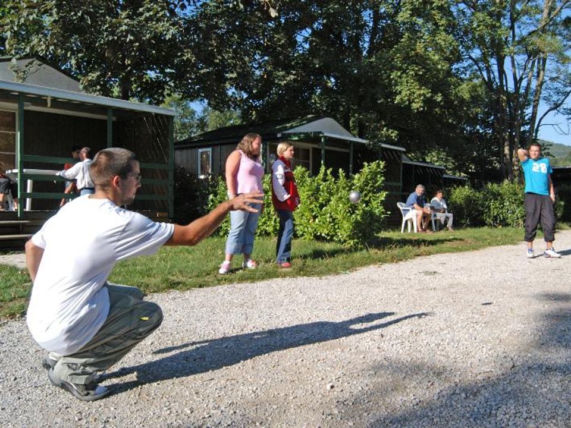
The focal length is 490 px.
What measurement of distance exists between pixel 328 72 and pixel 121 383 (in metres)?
18.8

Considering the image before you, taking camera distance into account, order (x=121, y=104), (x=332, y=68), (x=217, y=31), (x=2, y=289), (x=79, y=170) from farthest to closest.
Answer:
(x=332, y=68), (x=217, y=31), (x=121, y=104), (x=79, y=170), (x=2, y=289)

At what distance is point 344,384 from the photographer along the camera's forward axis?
2.80 m

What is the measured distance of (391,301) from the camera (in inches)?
192

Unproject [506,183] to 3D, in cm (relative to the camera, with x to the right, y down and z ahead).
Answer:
(774, -107, 1730)

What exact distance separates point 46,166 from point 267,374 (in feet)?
39.0

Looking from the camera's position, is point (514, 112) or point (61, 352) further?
point (514, 112)

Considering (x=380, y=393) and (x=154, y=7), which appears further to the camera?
(x=154, y=7)

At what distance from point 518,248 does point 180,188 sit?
8619 millimetres

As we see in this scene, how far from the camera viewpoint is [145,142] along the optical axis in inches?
530

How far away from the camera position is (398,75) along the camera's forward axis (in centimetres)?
1714

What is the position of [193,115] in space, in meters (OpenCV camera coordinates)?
(-11.22, -12.02, 59.91)

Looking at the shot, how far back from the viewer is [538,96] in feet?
74.7

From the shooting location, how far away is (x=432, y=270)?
679 centimetres

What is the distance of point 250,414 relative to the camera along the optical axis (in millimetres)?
2453

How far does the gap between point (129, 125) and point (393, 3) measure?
523 inches

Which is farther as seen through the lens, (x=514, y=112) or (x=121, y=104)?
(x=514, y=112)

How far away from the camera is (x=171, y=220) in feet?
39.8

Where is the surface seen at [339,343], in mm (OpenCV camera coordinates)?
(391, 934, 3547)

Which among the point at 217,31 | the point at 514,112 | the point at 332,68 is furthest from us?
the point at 514,112

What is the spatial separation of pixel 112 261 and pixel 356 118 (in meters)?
17.5

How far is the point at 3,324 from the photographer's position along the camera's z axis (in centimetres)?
404

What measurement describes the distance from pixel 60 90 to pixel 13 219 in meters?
2.84
